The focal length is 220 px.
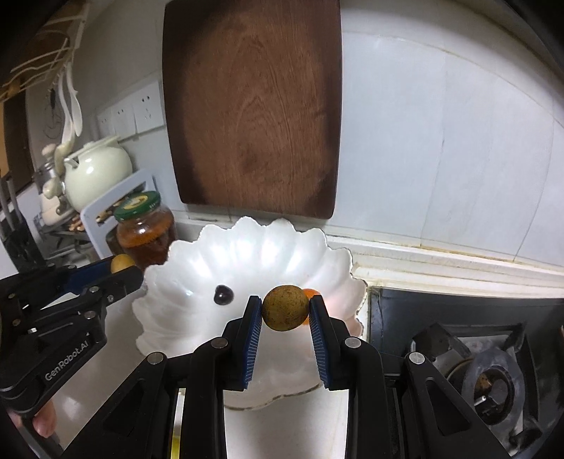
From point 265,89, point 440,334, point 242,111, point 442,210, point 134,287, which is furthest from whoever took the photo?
point 442,210

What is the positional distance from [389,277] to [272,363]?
230 millimetres

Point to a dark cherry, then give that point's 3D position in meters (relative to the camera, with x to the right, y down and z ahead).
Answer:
[223, 294], at (-0.083, 0.070, 0.281)

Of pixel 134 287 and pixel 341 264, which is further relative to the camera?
pixel 341 264

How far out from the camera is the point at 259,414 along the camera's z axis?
176 millimetres

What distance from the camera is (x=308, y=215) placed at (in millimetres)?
303

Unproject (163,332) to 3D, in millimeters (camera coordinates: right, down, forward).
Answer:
(-149, 110, 220)

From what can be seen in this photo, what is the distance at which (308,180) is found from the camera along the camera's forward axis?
275 millimetres

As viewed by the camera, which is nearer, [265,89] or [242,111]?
[265,89]

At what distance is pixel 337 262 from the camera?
0.287 metres

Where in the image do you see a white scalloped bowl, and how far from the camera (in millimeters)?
(268, 243), 354 millimeters

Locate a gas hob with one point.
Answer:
(486, 370)

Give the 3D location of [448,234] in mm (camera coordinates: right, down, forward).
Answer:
(272, -14, 286)

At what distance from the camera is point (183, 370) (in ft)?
0.202

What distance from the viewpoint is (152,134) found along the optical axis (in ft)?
1.057

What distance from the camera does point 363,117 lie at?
233 mm

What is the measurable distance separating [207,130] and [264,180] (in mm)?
115

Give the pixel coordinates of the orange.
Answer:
(312, 292)

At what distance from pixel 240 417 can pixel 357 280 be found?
20.6cm

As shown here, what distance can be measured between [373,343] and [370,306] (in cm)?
6.2

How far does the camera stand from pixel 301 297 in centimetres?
11.6
